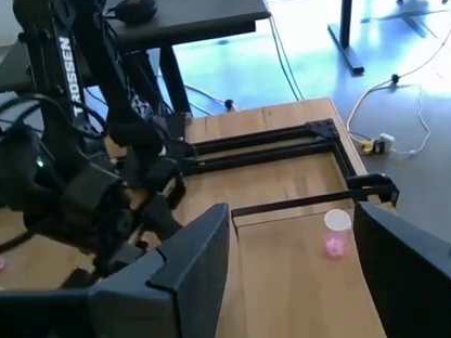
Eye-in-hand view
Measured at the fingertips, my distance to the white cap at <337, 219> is 0.261 meters.
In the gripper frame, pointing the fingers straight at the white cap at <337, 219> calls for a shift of 0.064 meters to the right and 0.130 meters down.
